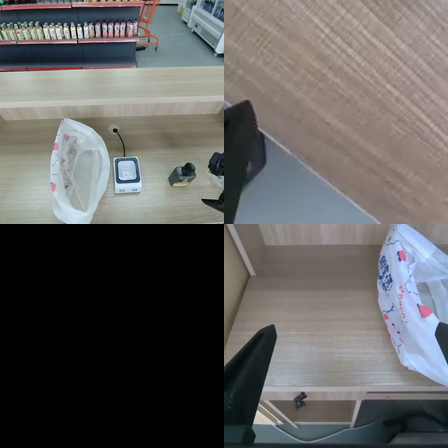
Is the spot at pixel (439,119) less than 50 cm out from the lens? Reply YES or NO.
YES
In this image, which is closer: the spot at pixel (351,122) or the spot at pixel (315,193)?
the spot at pixel (351,122)
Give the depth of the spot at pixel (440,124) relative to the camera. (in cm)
24.1 cm
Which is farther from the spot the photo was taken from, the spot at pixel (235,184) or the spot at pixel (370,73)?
the spot at pixel (370,73)
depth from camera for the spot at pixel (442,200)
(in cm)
25.1 cm
